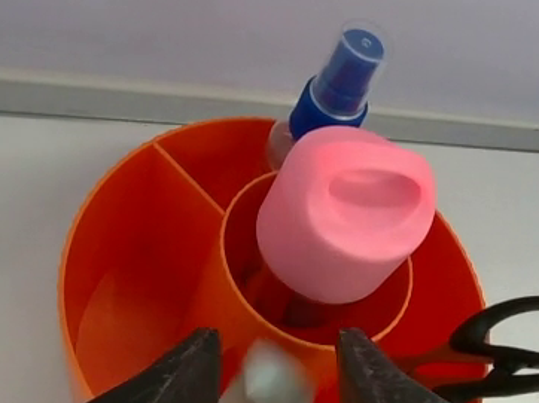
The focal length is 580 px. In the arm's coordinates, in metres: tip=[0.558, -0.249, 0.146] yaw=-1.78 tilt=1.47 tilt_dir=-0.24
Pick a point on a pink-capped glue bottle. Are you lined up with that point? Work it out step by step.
Pink-capped glue bottle: pixel (344, 214)
Spot straight below the gripper: (264, 357)
Offset right in the picture ≈ 0.008 m
Offset up in the picture ≈ 0.019 m
Picture right, in the arm's axes = (cos(yaw), sin(yaw)) = (cos(-1.78), sin(-1.78)) = (-0.208, -0.978)
Picture up, in the arm's axes = (-sin(yaw), cos(yaw)) = (0.978, -0.208)
Move = offset right · picture right + offset up · picture up = 0.008 · (-0.208, -0.978) + 0.019 · (0.978, -0.208) = (0.017, -0.012) m
Goal = tip + move = (0.558, -0.249) + (0.017, -0.012) = (0.575, -0.261) m
Length of the move = √(0.017² + (-0.012)²) = 0.021 m
Lined up (within 0.02 m)? 0.021 ≥ 0.02, so no
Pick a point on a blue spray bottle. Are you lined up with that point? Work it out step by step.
Blue spray bottle: pixel (335, 82)
Spot straight below the gripper: (264, 357)
Offset right in the picture ≈ 0.009 m
Offset up in the picture ≈ 0.072 m
Picture right, in the arm's axes = (cos(yaw), sin(yaw)) = (cos(-1.78), sin(-1.78)) = (-0.208, -0.978)
Picture up, in the arm's axes = (-sin(yaw), cos(yaw)) = (0.978, -0.208)
Move = offset right · picture right + offset up · picture up = 0.009 · (-0.208, -0.978) + 0.072 · (0.978, -0.208) = (0.069, -0.024) m
Goal = tip + move = (0.558, -0.249) + (0.069, -0.024) = (0.627, -0.273) m
Length of the move = √(0.069² + (-0.024)²) = 0.073 m
Lined up (within 0.02 m)? 0.073 ≥ 0.02, so no
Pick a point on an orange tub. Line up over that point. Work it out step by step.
Orange tub: pixel (118, 268)
Spot straight below the gripper: (264, 357)
Offset right in the picture ≈ -0.044 m
Offset up in the picture ≈ 0.058 m
Picture right, in the arm's axes = (cos(yaw), sin(yaw)) = (cos(-1.78), sin(-1.78)) = (-0.208, -0.978)
Picture up, in the arm's axes = (-sin(yaw), cos(yaw)) = (0.978, -0.208)
Move = offset right · picture right + offset up · picture up = -0.044 · (-0.208, -0.978) + 0.058 · (0.978, -0.208) = (0.066, 0.031) m
Goal = tip + move = (0.558, -0.249) + (0.066, 0.031) = (0.624, -0.218) m
Length of the move = √(0.066² + 0.031²) = 0.073 m
Lined up before moving (within 0.02 m)? 0.073 ≥ 0.02, so no
